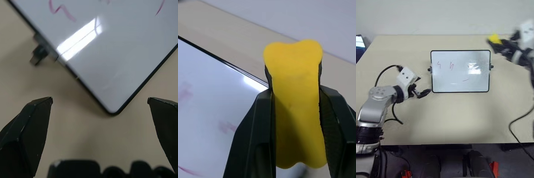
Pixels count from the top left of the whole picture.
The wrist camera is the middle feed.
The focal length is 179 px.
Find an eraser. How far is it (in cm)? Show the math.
Pixel: (295, 117)
Endpoints: (292, 43), (297, 162)
Span in the image = √((297 - 292)² + (162 - 43)²) = 119 px
Actual span ≈ 6.2 cm
Distance from the camera = focal length · actual span / span in the image = 179 · 6.2 / 119 = 9.3 cm
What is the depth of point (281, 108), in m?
0.09
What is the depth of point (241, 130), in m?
0.07
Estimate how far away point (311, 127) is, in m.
0.09
